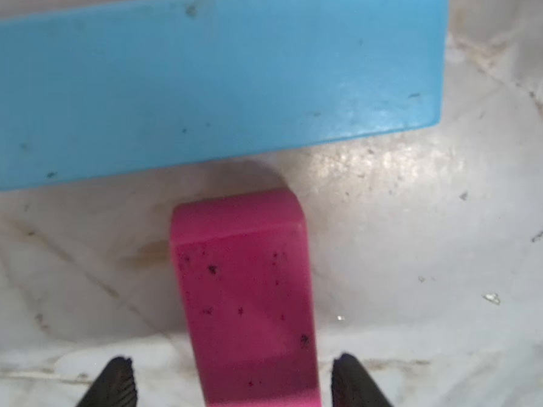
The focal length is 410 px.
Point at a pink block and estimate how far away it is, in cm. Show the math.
Location: (244, 289)
Edge pixels: (188, 329), (313, 309)
Size in the image = sqrt((313 - 188)^2 + (329 - 309)^2) = 127 px
Physical size: about 2.8 cm
Distance = focal length * physical size / size in the image = 410 * 2.8 / 127 = 9.0 cm
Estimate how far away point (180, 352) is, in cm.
11.2
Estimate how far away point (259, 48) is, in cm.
7.0
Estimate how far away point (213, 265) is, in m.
0.09
